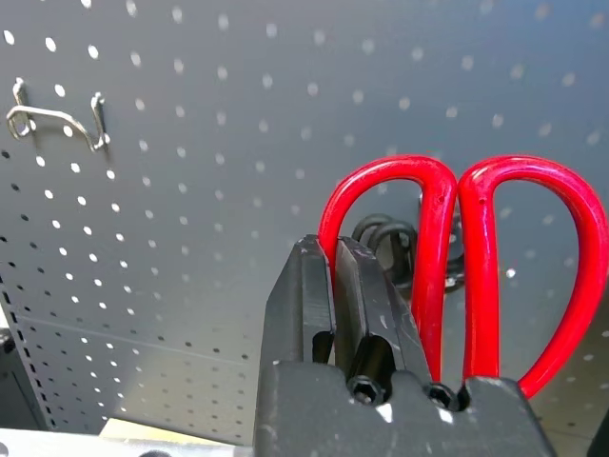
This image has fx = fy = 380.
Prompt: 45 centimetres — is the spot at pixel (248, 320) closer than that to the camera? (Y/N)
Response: Y

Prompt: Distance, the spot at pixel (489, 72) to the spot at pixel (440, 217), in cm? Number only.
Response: 11.1

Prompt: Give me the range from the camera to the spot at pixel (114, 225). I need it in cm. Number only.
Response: 25.6

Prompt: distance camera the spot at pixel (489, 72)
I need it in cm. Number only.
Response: 17.1

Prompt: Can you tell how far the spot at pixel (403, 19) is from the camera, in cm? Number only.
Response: 16.5

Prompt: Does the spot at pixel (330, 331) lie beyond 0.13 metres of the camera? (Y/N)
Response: N

